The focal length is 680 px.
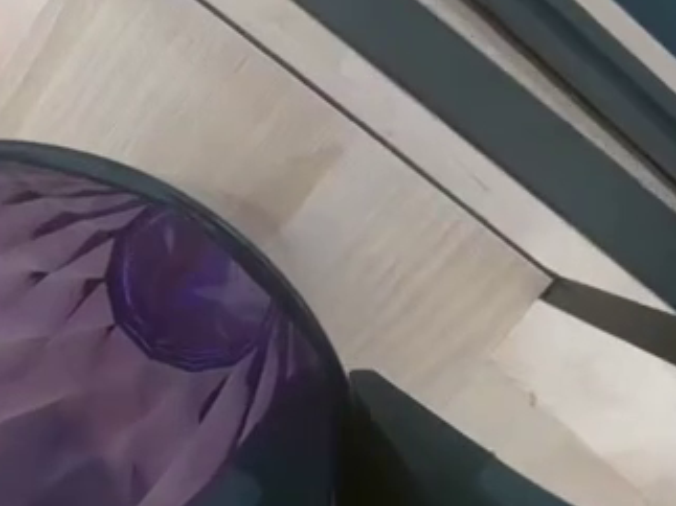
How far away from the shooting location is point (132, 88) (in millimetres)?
233

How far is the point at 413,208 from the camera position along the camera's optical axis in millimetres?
242

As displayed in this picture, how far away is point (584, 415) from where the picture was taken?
0.300 metres

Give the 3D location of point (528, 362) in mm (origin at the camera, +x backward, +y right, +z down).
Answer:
(-296, 80, 47)

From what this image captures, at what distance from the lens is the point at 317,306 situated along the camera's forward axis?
0.244 m

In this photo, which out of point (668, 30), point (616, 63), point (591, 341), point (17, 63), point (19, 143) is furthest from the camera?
point (668, 30)

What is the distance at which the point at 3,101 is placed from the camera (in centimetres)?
23.1

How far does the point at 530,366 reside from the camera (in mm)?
296

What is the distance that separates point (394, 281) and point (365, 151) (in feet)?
0.152

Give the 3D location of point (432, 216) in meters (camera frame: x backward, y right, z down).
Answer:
(-0.243, 0.032, -0.012)

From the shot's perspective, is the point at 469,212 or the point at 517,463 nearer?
the point at 469,212

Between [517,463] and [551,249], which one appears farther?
[517,463]

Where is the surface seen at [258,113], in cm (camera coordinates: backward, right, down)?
(-23.6, -2.8, -4.8)

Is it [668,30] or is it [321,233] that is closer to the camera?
[321,233]

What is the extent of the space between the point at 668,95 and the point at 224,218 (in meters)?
0.173

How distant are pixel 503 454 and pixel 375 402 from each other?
0.229 meters

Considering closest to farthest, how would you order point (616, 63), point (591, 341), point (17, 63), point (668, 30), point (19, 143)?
1. point (19, 143)
2. point (17, 63)
3. point (616, 63)
4. point (591, 341)
5. point (668, 30)

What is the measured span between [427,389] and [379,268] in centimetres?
4.8

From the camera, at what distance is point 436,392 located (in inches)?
9.79

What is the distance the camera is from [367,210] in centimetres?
24.1

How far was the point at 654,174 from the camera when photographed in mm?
294

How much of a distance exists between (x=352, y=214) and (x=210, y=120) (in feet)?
0.194

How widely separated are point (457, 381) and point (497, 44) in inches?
5.30
